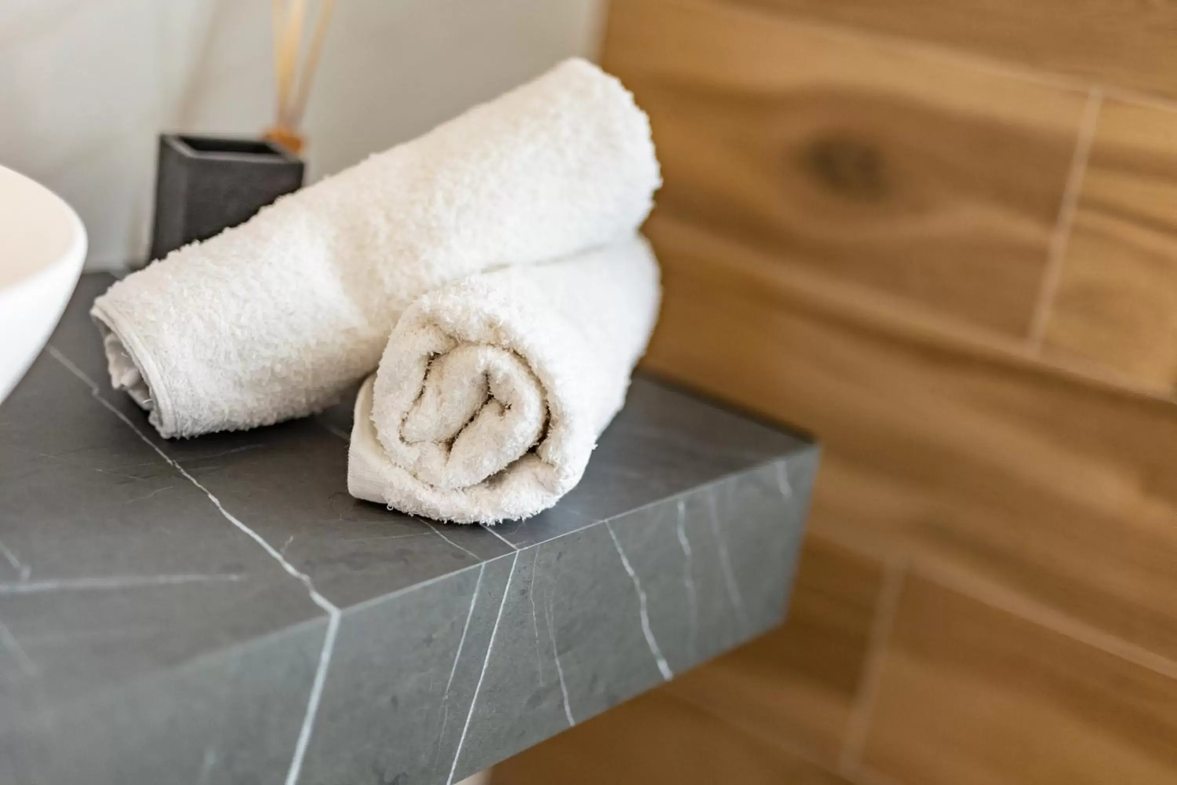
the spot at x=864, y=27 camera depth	1145 mm
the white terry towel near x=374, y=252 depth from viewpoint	947 mm
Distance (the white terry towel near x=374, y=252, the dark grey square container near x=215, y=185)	133 mm
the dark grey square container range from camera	1023 mm
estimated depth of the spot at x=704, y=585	1032 mm
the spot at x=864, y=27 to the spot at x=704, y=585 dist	376 mm
